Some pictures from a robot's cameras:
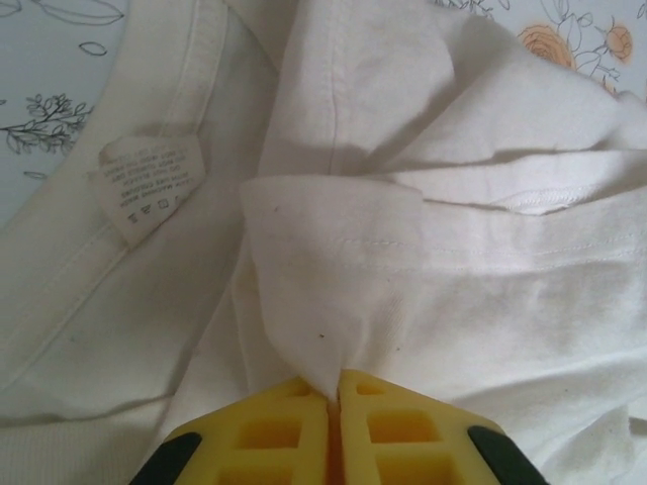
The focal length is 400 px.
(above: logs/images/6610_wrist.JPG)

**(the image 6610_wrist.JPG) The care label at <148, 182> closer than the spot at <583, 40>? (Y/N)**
Y

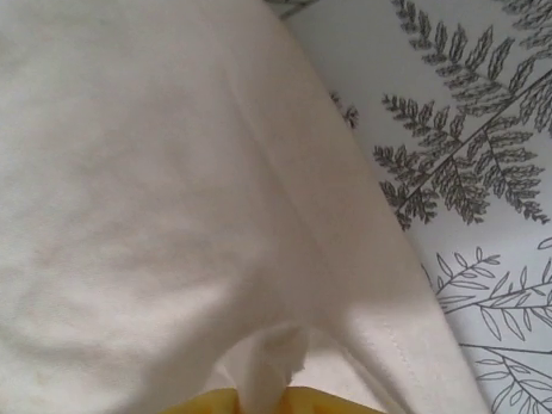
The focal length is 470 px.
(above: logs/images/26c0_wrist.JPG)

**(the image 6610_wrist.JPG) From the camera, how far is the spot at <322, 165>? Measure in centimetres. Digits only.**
11.4

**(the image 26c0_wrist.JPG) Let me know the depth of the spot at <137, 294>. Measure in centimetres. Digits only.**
12.4

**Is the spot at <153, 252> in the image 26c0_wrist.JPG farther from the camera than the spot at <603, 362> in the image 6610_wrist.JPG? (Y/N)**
N

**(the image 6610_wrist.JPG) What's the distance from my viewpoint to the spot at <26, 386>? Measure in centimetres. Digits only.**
10.7

